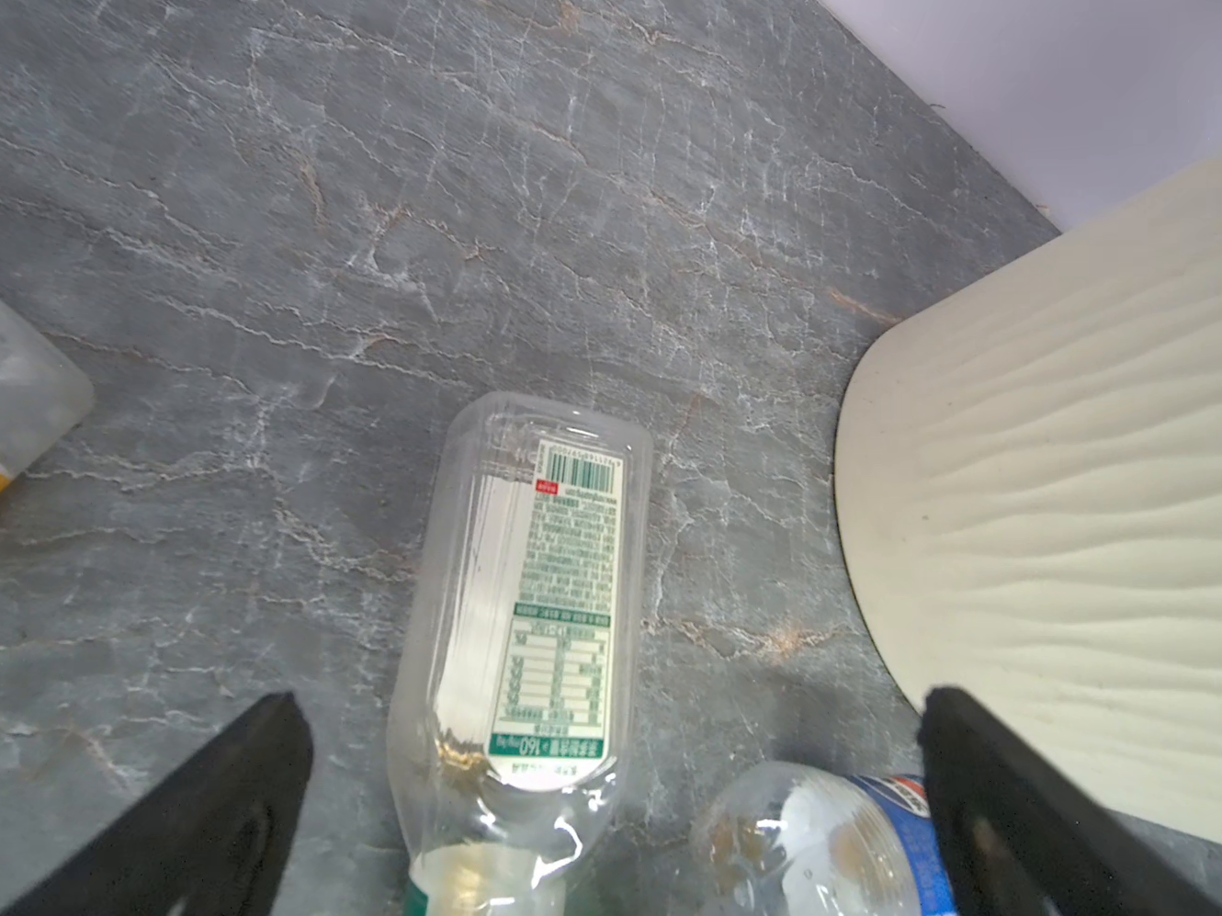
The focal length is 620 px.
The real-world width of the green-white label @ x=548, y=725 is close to 27 mm.
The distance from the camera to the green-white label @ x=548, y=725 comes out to 150 mm.
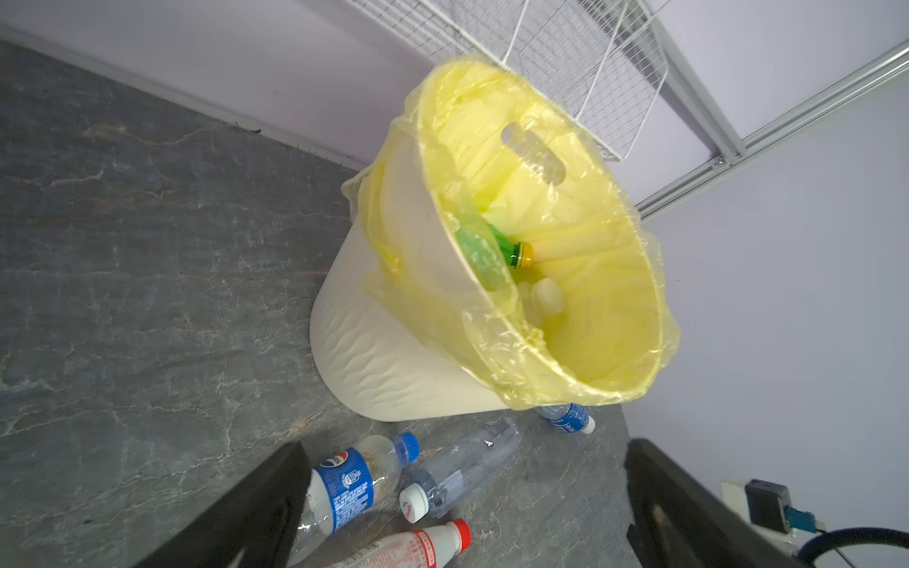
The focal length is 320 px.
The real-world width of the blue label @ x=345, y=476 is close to 40 mm.
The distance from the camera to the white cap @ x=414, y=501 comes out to 344 mm.
